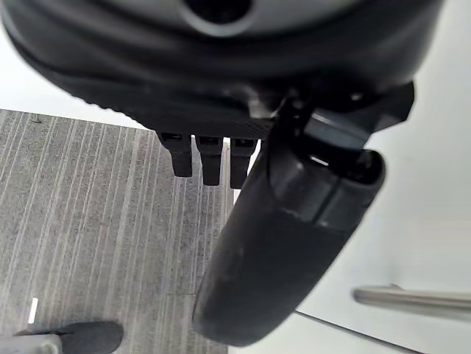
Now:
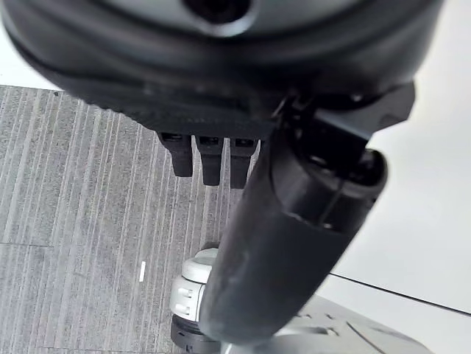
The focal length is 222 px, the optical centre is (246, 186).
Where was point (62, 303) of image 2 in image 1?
out of view
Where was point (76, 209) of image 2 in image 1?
out of view
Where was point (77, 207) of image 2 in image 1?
out of view
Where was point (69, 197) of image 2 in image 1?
out of view
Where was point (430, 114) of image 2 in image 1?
hidden
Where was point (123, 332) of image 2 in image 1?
out of view
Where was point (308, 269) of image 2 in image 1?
on the gripper
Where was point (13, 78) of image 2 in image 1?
out of view
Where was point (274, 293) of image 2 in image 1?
on the gripper
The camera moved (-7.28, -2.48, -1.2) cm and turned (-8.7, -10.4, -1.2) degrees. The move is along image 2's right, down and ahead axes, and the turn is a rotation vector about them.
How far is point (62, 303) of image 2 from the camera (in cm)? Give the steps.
In image 1: out of view, so can't triangulate
Depth ≈ 54.0 cm
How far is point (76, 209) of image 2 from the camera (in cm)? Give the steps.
In image 1: out of view, so can't triangulate
Depth ≈ 58.1 cm
